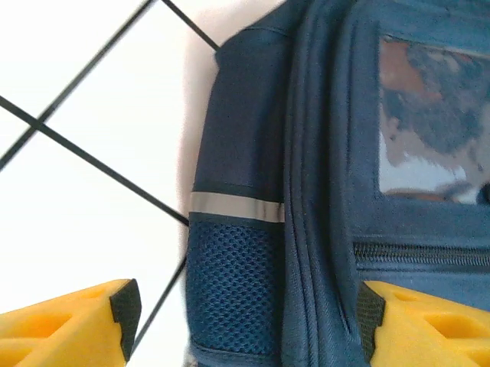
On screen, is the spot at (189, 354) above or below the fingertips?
below
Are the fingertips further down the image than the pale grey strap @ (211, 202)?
yep
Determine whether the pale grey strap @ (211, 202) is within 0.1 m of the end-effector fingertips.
yep
